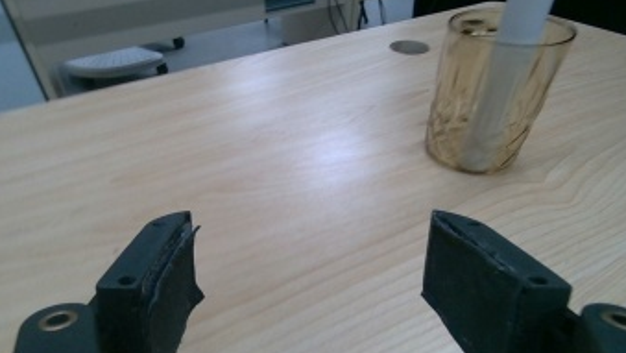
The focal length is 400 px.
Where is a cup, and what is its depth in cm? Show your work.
Position in the image: (493, 74)
Endpoints: (437, 76), (543, 103)
Span in the image = sqrt((543 - 437)^2 + (103 - 76)^2) = 109 px
Physical span: about 7.2 cm
Depth = focal length * physical span / span in the image = 400 * 7.2 / 109 = 26.4 cm
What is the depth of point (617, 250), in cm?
25.0
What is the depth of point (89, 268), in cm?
25.9
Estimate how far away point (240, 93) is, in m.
0.43
